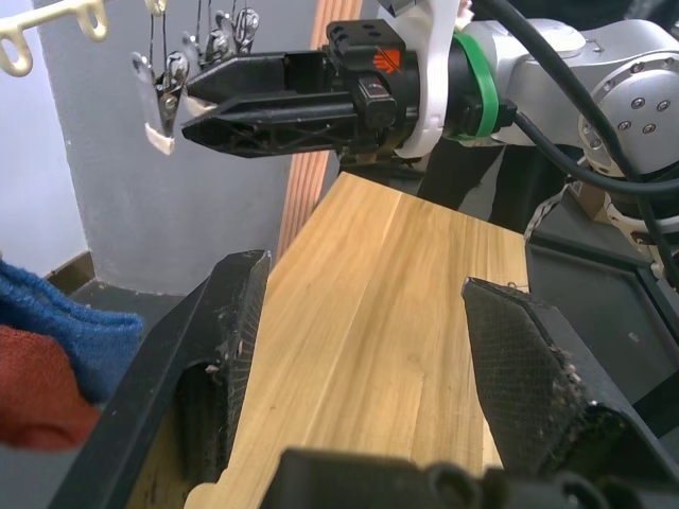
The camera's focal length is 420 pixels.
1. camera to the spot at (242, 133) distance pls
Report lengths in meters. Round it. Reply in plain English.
The z-distance from the camera to the spot at (242, 133) is 0.16 m.
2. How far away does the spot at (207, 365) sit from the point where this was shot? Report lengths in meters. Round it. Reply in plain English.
The depth of the spot at (207, 365) is 0.06 m.
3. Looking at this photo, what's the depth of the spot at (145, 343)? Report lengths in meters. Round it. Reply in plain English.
The spot at (145, 343) lies at roughly 0.06 m from the camera.
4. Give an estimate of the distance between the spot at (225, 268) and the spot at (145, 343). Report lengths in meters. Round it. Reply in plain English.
The vector from the spot at (225, 268) to the spot at (145, 343) has a length of 0.02 m.
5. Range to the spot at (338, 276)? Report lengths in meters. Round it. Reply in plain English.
In this image, the depth of the spot at (338, 276) is roughly 0.50 m.
